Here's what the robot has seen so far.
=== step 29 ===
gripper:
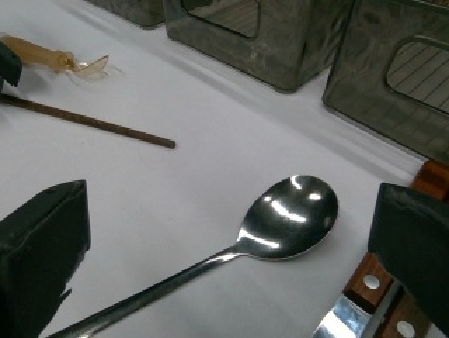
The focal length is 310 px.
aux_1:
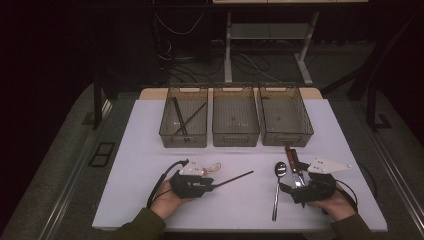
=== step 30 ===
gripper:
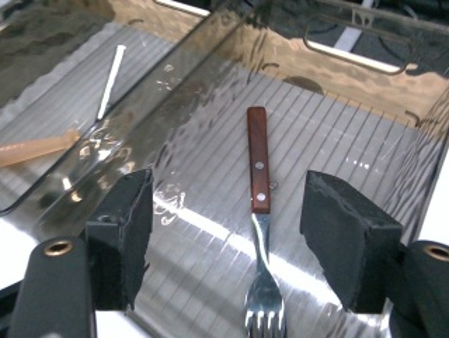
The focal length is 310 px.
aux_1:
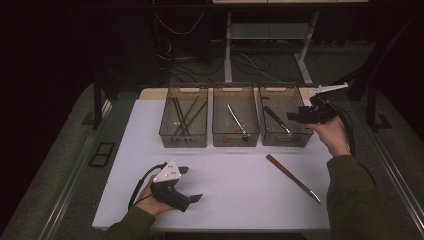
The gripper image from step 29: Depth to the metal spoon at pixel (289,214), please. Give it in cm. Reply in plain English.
About 15 cm from the camera.

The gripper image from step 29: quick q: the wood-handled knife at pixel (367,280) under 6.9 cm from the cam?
Nope

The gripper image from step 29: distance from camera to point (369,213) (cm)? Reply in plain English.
17 cm.

